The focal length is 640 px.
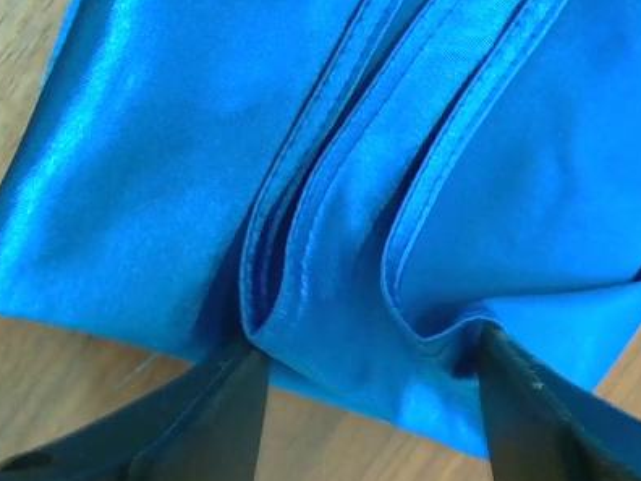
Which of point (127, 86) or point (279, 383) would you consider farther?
point (279, 383)

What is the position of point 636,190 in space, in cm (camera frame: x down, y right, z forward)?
(-1.4, 8.5, 16.4)

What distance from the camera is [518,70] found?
0.503 feet

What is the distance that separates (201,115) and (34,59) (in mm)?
34

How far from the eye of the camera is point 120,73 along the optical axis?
126 millimetres

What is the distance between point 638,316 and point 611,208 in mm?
32

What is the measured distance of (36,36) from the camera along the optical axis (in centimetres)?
13.1

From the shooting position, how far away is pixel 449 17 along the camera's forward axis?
0.484ft

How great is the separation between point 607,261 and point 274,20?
0.104m

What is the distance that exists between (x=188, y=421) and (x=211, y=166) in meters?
0.063

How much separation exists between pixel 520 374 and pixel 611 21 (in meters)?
0.098

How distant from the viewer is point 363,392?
15.8 cm

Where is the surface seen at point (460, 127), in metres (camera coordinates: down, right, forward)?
(-0.028, 0.034, 0.154)

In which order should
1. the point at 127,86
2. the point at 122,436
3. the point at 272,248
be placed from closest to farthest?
the point at 122,436
the point at 127,86
the point at 272,248

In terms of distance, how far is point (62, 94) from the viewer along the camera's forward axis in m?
0.125

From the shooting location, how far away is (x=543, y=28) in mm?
151

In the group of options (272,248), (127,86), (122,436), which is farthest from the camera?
(272,248)

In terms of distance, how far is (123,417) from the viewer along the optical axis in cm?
9.4

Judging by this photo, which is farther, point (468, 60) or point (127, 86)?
point (468, 60)

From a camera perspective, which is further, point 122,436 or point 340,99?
point 340,99

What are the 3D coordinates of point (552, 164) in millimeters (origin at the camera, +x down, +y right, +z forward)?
(-20, 60, 160)

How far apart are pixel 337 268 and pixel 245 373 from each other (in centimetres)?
3.9

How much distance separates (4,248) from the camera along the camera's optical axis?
127 millimetres
